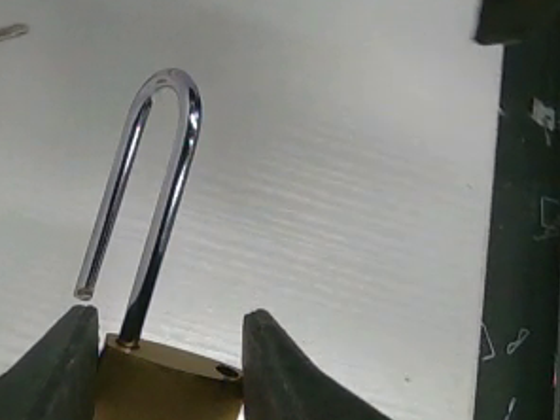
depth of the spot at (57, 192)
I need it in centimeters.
About 22.8 centimeters from the camera.
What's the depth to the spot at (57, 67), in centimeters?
Estimated at 24.1 centimeters.
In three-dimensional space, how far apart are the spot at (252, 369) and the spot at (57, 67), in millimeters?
Straight line: 155 millimeters.
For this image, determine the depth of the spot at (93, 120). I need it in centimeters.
The camera is 24.0 centimeters from the spot at (93, 120).
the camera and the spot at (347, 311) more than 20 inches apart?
No.
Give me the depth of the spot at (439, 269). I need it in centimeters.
The depth is 26.4 centimeters.
